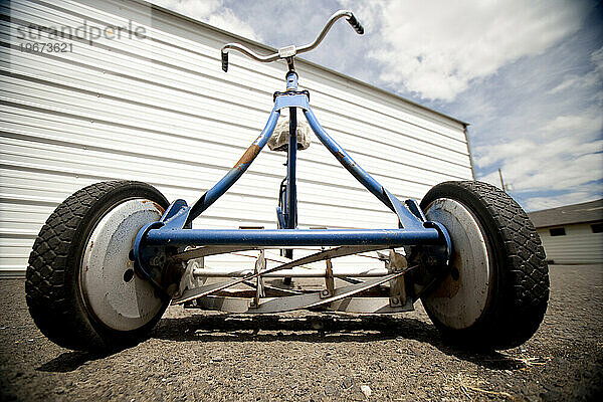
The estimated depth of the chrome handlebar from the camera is 1102 mm.
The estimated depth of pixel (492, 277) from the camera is 588 mm.
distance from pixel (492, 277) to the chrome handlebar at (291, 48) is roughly 947 mm
